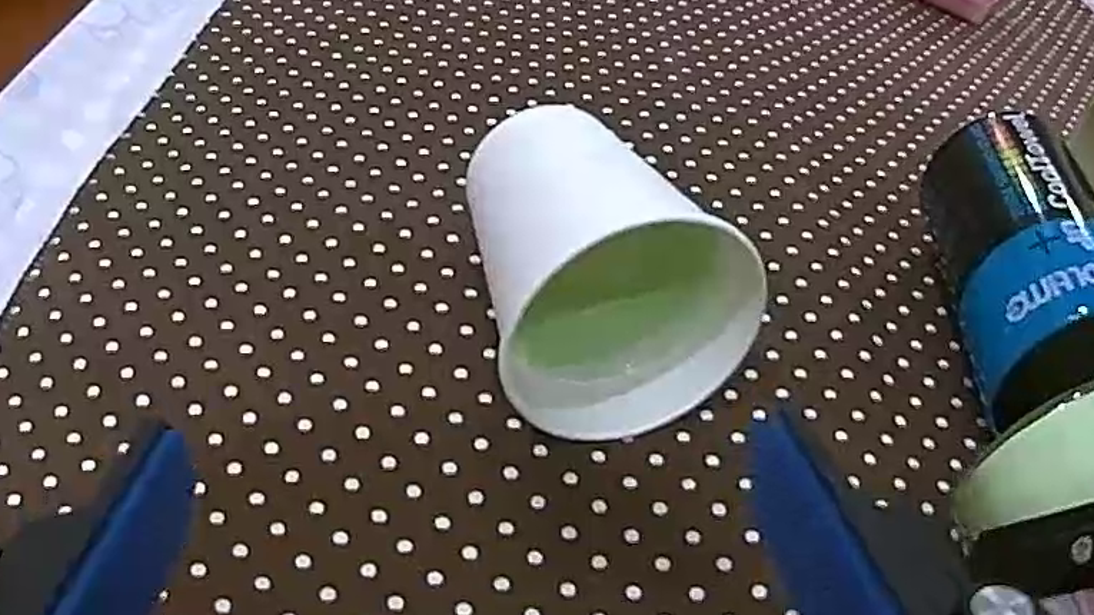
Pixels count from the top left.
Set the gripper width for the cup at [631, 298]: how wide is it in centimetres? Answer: Around 9.1cm
